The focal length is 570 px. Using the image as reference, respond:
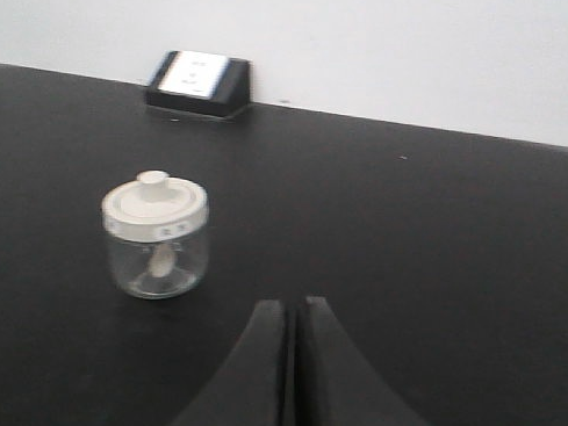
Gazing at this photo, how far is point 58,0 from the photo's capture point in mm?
987

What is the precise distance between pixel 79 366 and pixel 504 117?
0.637 m

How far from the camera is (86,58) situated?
3.353ft

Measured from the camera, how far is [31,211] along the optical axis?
60.5cm

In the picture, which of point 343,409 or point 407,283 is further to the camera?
point 407,283

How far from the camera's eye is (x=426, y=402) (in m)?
0.385

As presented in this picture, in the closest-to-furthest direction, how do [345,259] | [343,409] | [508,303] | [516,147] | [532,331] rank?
[343,409]
[532,331]
[508,303]
[345,259]
[516,147]

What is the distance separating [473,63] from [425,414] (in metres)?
0.546

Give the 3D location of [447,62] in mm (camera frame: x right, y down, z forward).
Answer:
(226, -209, 786)

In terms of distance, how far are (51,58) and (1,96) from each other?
0.160m

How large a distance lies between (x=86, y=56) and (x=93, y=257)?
0.609 metres

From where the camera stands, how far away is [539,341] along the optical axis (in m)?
0.439

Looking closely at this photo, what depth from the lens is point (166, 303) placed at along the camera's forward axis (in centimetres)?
47.3

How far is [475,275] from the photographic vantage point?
20.19 inches

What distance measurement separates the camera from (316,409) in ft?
0.299

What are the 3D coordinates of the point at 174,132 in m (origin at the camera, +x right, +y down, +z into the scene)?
(-0.154, -0.113, 0.804)

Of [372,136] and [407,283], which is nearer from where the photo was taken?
[407,283]

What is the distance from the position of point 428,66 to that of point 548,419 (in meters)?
0.545

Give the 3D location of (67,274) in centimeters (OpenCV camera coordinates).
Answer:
(-18.9, 5.4, 50.8)

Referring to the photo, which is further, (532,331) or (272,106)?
(272,106)

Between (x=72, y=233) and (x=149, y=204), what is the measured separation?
0.159 m

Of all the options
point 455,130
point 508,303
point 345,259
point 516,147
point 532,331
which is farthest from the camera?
point 455,130

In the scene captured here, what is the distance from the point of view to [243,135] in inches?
31.42
